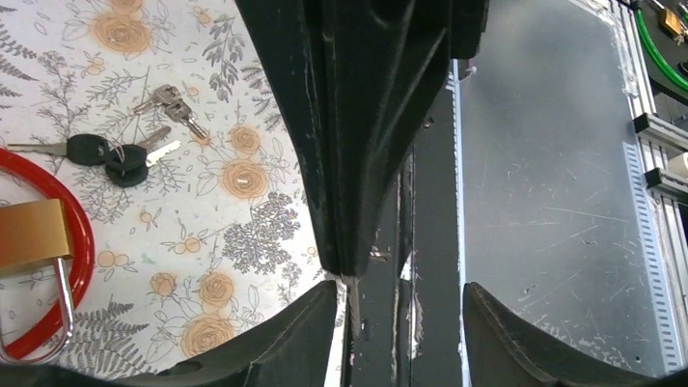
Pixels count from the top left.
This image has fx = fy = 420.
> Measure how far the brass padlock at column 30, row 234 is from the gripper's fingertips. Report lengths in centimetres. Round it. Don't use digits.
Twenty-nine centimetres
